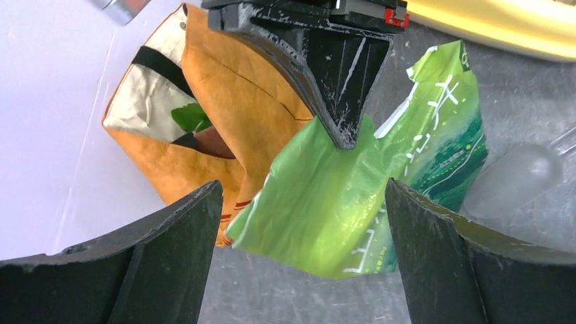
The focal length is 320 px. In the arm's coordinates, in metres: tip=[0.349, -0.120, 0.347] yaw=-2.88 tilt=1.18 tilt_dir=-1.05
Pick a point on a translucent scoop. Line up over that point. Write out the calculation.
Translucent scoop: pixel (526, 173)
Going straight down, the gripper lands at: (438, 209)
Error right in the picture ≈ 0.105 m
Error up in the picture ≈ 0.036 m
Picture right, in the arm's axes = (cos(yaw), sin(yaw)) = (cos(-2.88), sin(-2.88)) = (-0.966, -0.259)
Picture up, in the arm's axes = (-sin(yaw), cos(yaw)) = (0.259, -0.966)
Move = error right * picture right + error up * picture up = 0.105 * (-0.966, -0.259) + 0.036 * (0.259, -0.966) = (-0.092, -0.062) m
New position = tip + move = (0.349, -0.120) + (-0.092, -0.062) = (0.257, -0.182) m
Distance to move = sqrt((-0.092)^2 + (-0.062)^2) = 0.111 m
Lined up before moving (within 0.02 m)? 0.111 >= 0.02, so no
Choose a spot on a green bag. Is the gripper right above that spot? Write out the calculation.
Green bag: pixel (313, 224)
Going straight down, the gripper lands at: (438, 209)
Error right in the picture ≈ -0.040 m
Error up in the picture ≈ -0.017 m
Picture right, in the arm's axes = (cos(yaw), sin(yaw)) = (cos(-2.88), sin(-2.88)) = (-0.966, -0.259)
Picture up, in the arm's axes = (-sin(yaw), cos(yaw)) = (0.259, -0.966)
Move = error right * picture right + error up * picture up = -0.040 * (-0.966, -0.259) + (-0.017) * (0.259, -0.966) = (0.034, 0.027) m
New position = tip + move = (0.349, -0.120) + (0.034, 0.027) = (0.383, -0.093) m
Distance to move = sqrt(0.034^2 + 0.027^2) = 0.043 m
Lined up (within 0.02 m)? 0.043 >= 0.02, so no
